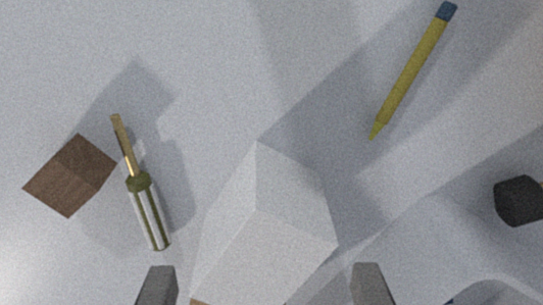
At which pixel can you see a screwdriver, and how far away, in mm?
[142,193], 250 mm

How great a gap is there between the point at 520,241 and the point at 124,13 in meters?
0.374

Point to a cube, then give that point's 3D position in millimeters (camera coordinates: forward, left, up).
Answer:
(70, 176), at (221, 131, -16)

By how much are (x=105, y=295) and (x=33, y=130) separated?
17.8 cm

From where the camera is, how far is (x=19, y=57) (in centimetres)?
21.6

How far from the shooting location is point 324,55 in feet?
0.732

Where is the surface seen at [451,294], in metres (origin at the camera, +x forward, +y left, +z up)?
(0.225, -0.117, -0.092)

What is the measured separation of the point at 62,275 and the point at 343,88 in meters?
0.301

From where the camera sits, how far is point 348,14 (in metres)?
0.211

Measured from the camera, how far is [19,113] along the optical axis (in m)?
0.235

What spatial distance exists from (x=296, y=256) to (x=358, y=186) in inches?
3.88

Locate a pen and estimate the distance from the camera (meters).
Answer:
(413,66), 0.220 meters

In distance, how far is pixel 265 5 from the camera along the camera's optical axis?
0.677 feet

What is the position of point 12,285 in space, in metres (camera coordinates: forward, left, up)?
(0.319, 0.242, -0.124)

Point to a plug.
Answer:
(523, 199)

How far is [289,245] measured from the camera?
0.199 m

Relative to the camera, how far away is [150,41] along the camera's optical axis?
0.214 m

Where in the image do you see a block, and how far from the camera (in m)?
(262, 236), 0.194 m

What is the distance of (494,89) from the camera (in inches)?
9.43
